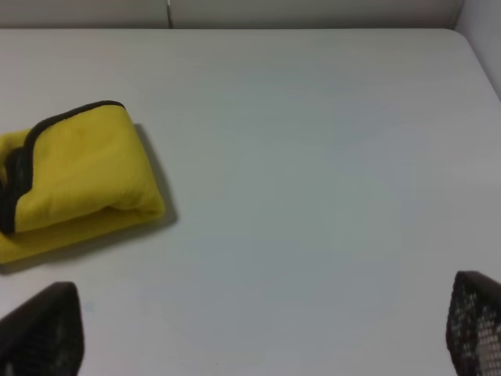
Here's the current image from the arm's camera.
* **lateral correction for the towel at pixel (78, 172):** Left
